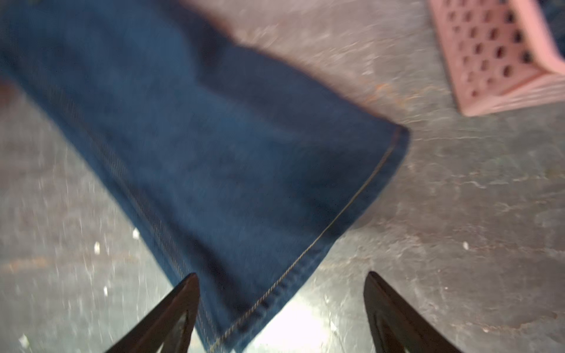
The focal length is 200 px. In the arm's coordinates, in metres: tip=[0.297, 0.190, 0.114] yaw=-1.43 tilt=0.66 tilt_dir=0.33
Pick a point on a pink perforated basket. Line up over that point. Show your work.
Pink perforated basket: pixel (505, 61)
Going straight down, the gripper lands at: (291, 246)
Gap right in the image ≈ 0.164 m
Gap up in the image ≈ 0.132 m
Image right, in the arm's axes = (cos(yaw), sin(yaw)) = (cos(-1.43), sin(-1.43)) = (0.140, -0.990)
Image up, in the arm's axes = (-sin(yaw), cos(yaw)) = (0.990, 0.140)
Move = gap right × image right + gap up × image up = 0.164 × (0.140, -0.990) + 0.132 × (0.990, 0.140) = (0.154, -0.144) m
Target = tip + move = (0.297, 0.190) + (0.154, -0.144) = (0.451, 0.046) m
Length of the move = √(0.154² + (-0.144)²) = 0.211 m
Already lined up (within 0.02 m)? 0.211 ≥ 0.02, so no
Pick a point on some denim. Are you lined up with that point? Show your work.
Denim: pixel (240, 163)
Going straight down, the gripper lands at: (291, 246)
Gap right in the image ≈ -0.051 m
Gap up in the image ≈ 0.077 m
Image right, in the arm's axes = (cos(yaw), sin(yaw)) = (cos(-1.43), sin(-1.43)) = (0.140, -0.990)
Image up, in the arm's axes = (-sin(yaw), cos(yaw)) = (0.990, 0.140)
Move = gap right × image right + gap up × image up = -0.051 × (0.140, -0.990) + 0.077 × (0.990, 0.140) = (0.069, 0.061) m
Target = tip + move = (0.297, 0.190) + (0.069, 0.061) = (0.366, 0.251) m
Length of the move = √(0.069² + 0.061²) = 0.092 m
Lined up (within 0.02 m)? 0.092 ≥ 0.02, so no
